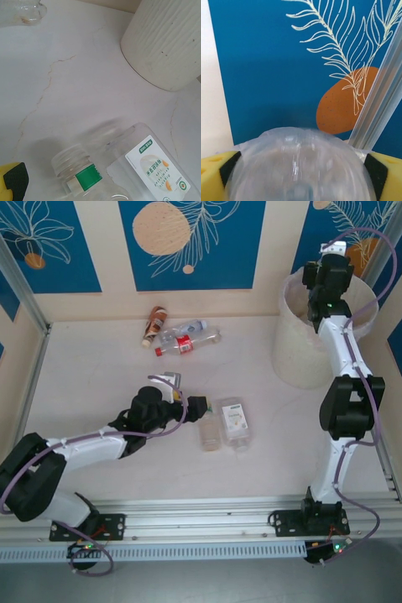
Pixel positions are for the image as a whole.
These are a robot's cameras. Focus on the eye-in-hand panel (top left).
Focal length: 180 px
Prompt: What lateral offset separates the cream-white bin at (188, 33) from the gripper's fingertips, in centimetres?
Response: right by 13.3 centimetres

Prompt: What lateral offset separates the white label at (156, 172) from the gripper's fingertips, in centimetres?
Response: right by 5.0 centimetres

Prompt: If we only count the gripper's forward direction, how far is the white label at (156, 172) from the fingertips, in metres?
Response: ~0.099 metres

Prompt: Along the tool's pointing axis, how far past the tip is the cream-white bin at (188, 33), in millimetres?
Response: ~288 millimetres

